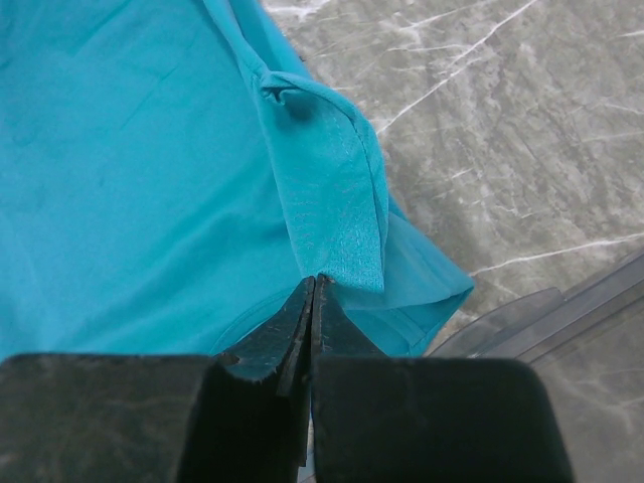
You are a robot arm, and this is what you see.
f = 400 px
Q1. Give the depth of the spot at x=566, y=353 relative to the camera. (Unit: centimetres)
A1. Approx. 28.7 centimetres

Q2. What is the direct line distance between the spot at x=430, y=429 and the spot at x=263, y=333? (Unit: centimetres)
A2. Approx. 6.7 centimetres

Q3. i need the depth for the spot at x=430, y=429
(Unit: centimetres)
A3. Approx. 3.0 centimetres

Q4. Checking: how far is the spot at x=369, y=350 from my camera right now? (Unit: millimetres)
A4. Approx. 82 millimetres

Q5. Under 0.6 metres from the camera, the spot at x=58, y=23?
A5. Yes

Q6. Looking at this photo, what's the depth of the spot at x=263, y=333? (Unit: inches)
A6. Approx. 3.7 inches

